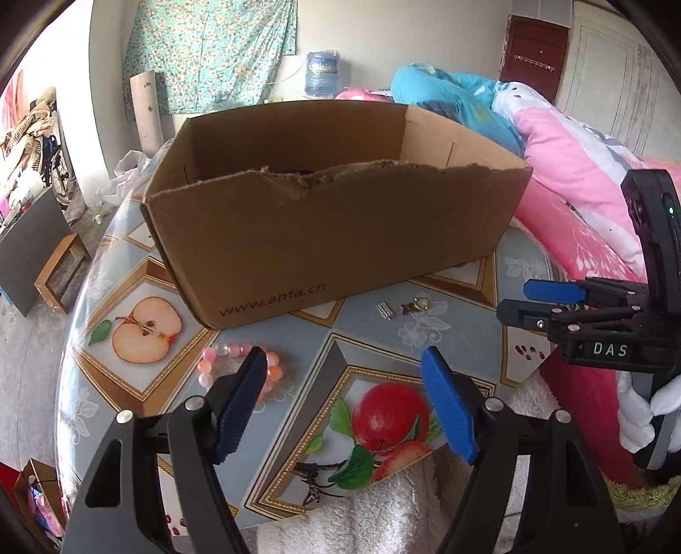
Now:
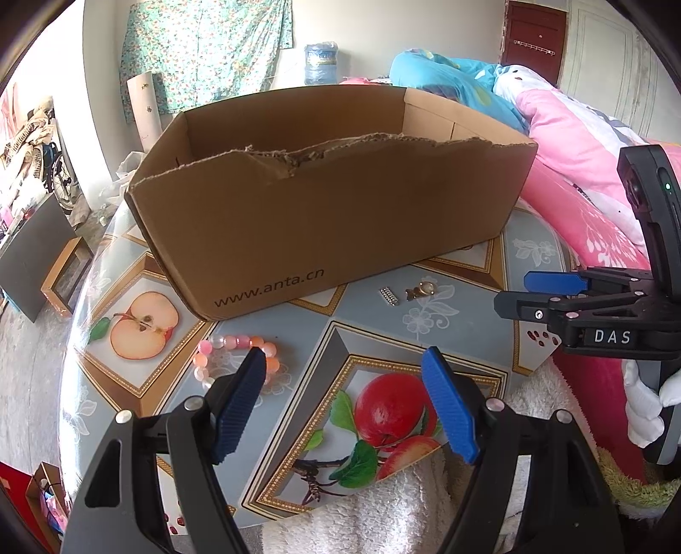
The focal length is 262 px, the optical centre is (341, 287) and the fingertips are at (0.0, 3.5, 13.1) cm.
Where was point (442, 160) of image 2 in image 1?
[443, 185]
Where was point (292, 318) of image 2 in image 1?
[293, 329]
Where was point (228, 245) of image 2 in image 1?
[241, 258]
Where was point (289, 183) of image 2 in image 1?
[300, 204]
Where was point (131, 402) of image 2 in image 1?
[134, 404]
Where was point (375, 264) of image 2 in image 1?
[373, 280]
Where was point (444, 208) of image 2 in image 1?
[442, 228]
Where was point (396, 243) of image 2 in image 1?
[394, 261]
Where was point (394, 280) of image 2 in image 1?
[390, 295]
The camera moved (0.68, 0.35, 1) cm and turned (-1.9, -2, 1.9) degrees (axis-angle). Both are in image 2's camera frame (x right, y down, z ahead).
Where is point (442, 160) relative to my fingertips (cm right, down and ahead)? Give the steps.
In image 1: (443, 185)
Lens distortion: too large to triangulate
Depth: about 13.5 cm
Right of the camera: about 6.1 cm
Down from the camera: about -7.6 cm
Offset = (right, down, depth) - fingertips = (6.1, -7.6, 13.5) - (0.0, 3.5, 13.1) = (6.1, -11.1, 0.4) cm
Between the fingers? no
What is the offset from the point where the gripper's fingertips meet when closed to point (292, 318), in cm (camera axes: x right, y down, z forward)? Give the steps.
In image 1: (293, 329)
Lens distortion: small
Without the rotation = (293, 329) rotated by (1.9, 2, -1.9) degrees = (304, 321)
Parallax in x = 304 - 292 = 12 px
Pixels from centre = 304 - 341 = -37 px
Depth = (focal length * move right - pixels from centre * move ahead) / parallax = (262 * 0.68 - (-37) * 1) / 12 = (178.16 - (-37)) / 12 = 215.16 / 12 = 17.9 cm
Right of the camera = (x - centre x) * depth / focal length = (292 - 341) * 17.9 / 262 = -3.3 cm
Down from the camera = (y - centre y) * depth / focal length = (318 - 287) * 17.9 / 262 = 2.1 cm
Offset = (right, down, depth) - fingertips = (-3.3, 2.1, 17.9) - (0.0, 3.5, 13.1) = (-3.3, -1.4, 4.8) cm
Between the fingers? no
